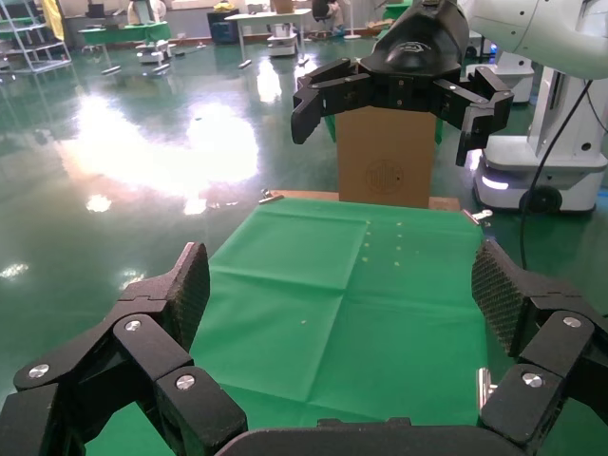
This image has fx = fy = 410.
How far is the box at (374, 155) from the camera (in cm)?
167.0
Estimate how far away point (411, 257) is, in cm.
91.8
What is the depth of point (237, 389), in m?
0.631
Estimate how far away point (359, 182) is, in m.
1.793
